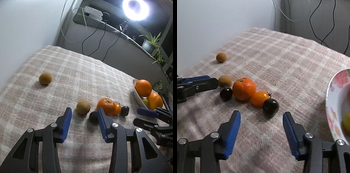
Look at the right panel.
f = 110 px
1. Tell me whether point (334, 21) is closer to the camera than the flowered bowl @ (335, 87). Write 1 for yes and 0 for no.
0
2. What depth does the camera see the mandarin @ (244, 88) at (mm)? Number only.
172
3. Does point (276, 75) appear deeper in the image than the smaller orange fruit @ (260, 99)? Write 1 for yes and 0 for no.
1
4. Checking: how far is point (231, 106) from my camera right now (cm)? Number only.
18.1
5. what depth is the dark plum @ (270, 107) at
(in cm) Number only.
15.2
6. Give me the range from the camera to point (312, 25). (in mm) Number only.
472
